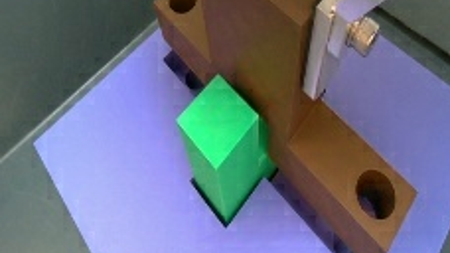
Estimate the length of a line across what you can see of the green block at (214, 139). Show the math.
True span ≈ 6.1 cm
Edge pixels: (185, 108), (255, 184)
Span in the image = √((255 − 185)² + (184 − 108)²) = 103 px
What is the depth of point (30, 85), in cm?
26.8
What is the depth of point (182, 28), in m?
0.204
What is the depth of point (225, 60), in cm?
17.0
